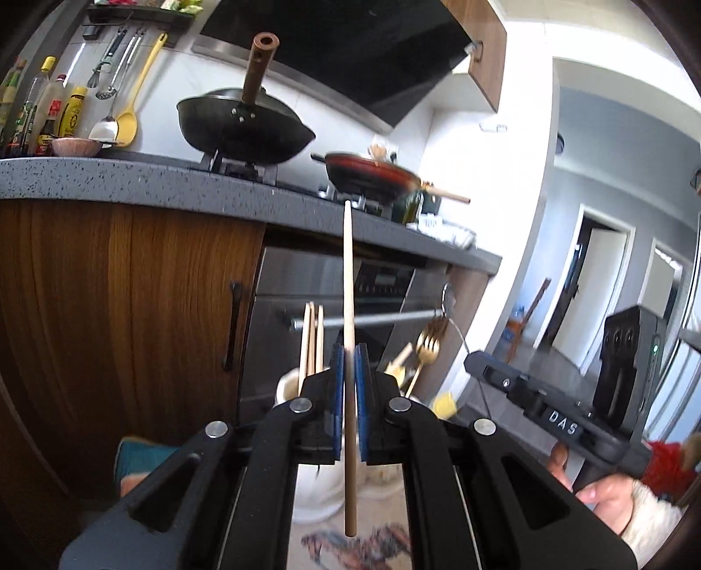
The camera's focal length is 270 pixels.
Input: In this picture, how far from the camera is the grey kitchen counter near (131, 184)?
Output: Approx. 19.8 cm
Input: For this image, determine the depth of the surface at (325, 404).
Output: Approx. 8.1 cm
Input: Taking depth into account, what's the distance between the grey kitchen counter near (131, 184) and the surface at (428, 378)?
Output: Approx. 112.8 cm
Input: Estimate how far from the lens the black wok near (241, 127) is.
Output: Approx. 42.2 cm
